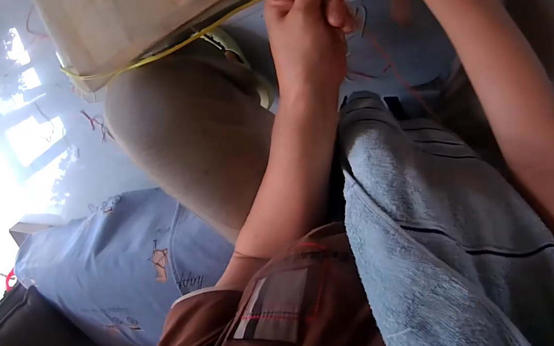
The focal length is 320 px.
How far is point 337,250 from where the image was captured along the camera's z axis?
0.22 m

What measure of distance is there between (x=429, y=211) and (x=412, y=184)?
29mm

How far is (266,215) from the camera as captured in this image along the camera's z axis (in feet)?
1.02

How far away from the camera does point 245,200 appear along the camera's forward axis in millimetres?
328

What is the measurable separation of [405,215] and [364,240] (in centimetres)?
3.2

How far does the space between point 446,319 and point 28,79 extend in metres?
3.16

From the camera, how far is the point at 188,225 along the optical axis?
54.5cm

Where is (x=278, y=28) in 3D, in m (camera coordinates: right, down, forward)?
(0.002, -0.110, 0.224)

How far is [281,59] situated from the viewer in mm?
234

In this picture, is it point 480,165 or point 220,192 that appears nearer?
point 480,165

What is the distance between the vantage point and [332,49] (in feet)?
0.75

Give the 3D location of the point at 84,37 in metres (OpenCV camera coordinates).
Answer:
(-0.196, -0.135, 0.256)

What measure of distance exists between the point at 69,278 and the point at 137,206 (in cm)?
26.7

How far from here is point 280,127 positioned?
264 millimetres

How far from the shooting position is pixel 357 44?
27.07 inches

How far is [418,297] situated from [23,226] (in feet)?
5.42

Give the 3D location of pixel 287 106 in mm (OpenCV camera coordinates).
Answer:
(9, -53, 248)

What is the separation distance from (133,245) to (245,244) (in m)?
0.37

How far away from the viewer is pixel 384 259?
174mm
